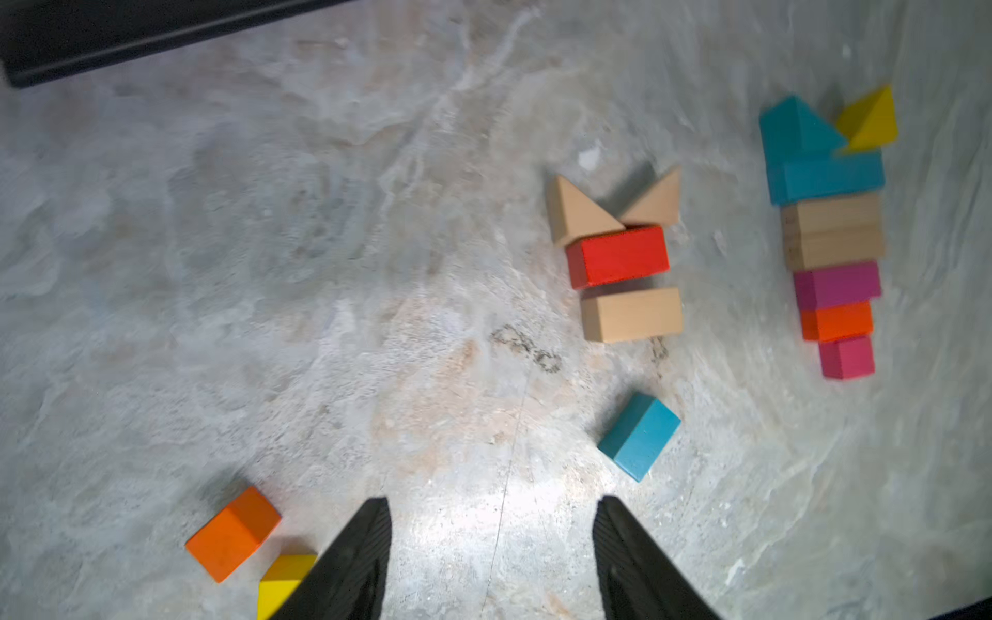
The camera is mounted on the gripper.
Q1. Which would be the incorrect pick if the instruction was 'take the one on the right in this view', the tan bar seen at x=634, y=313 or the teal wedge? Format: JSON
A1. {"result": "the tan bar"}

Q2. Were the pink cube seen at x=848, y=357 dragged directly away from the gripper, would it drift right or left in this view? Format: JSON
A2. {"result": "right"}

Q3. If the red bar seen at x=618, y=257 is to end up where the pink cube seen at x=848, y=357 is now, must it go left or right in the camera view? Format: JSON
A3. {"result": "right"}

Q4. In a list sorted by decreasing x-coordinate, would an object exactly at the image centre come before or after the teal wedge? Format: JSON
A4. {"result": "after"}

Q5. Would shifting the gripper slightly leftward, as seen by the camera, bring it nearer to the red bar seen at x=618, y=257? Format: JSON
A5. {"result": "no"}

